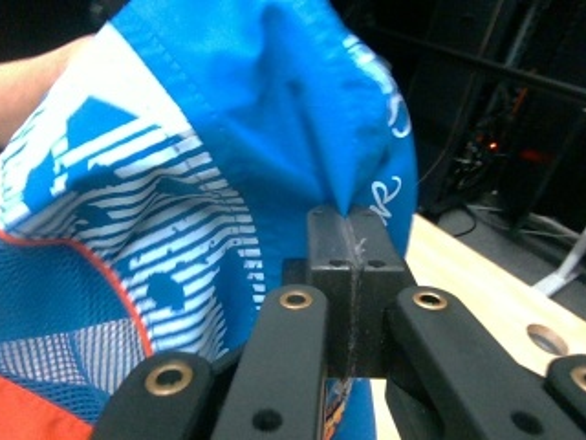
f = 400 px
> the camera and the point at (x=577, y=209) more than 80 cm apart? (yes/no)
yes
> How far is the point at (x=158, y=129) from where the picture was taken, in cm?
10.5
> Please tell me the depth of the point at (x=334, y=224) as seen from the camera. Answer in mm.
98
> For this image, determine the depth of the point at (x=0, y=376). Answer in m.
0.118
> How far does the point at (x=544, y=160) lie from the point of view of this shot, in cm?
158.5
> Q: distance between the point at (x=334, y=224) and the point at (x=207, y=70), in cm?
4.6
